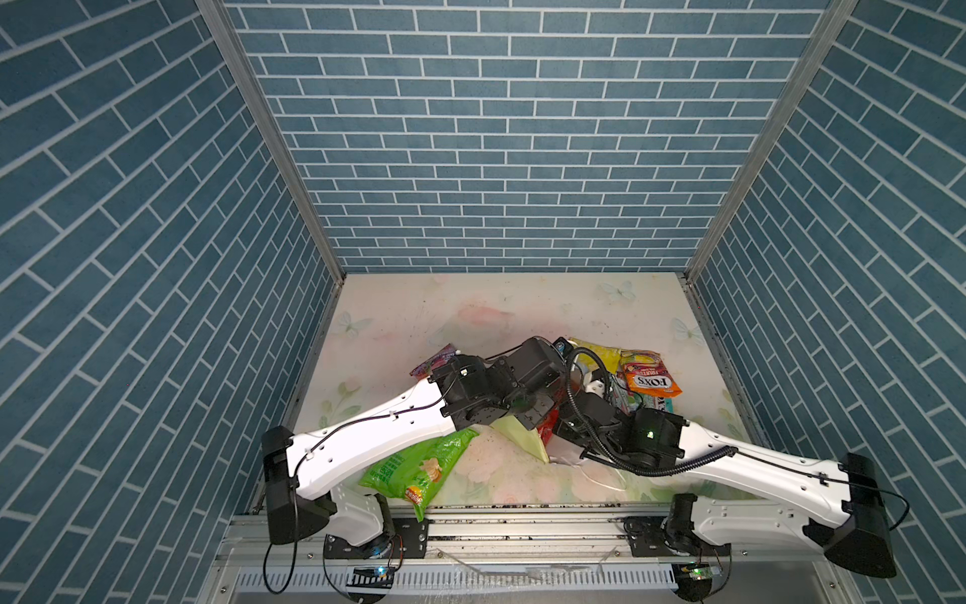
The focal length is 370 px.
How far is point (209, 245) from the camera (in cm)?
71.3
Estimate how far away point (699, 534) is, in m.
0.621
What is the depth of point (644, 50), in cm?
77.1
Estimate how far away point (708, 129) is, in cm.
90.8
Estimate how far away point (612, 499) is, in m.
0.807
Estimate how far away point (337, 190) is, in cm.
103.0
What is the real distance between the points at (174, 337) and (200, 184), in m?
0.288
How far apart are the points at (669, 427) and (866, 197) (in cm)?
58.5
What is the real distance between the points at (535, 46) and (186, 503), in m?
1.093
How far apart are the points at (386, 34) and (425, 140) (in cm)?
22.2
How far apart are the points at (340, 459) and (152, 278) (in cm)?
47.9
